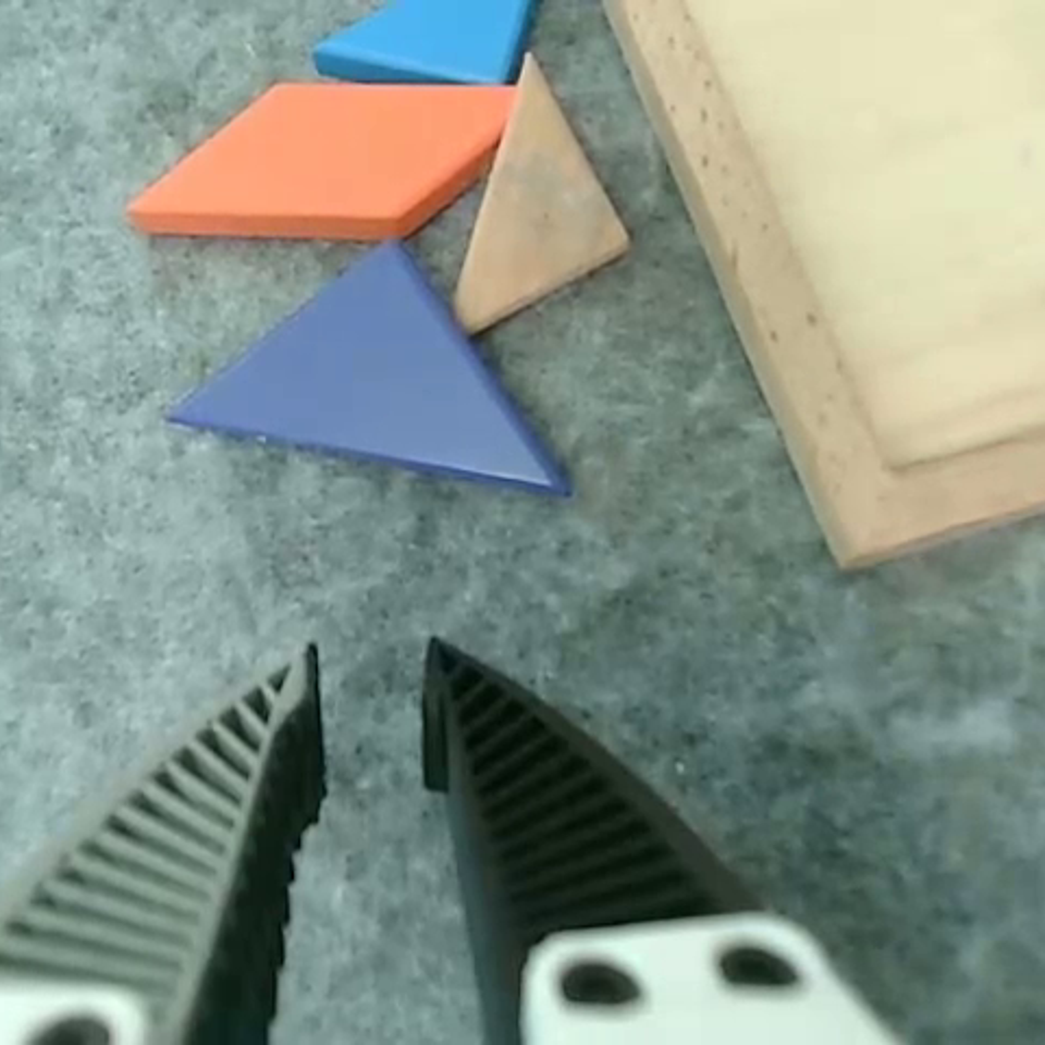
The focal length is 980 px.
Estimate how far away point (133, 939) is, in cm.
8.1
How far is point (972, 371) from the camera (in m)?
0.146
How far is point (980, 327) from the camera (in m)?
0.147
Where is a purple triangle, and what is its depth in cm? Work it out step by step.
Location: (382, 382)
Edge pixels: (367, 459), (407, 254)
Size in the image = sqrt((407 - 367)^2 + (459 - 254)^2) = 209 px
Physical size ≈ 3.3 cm
Depth = focal length * physical size / size in the image = 980 * 3.3 / 209 = 15.5 cm
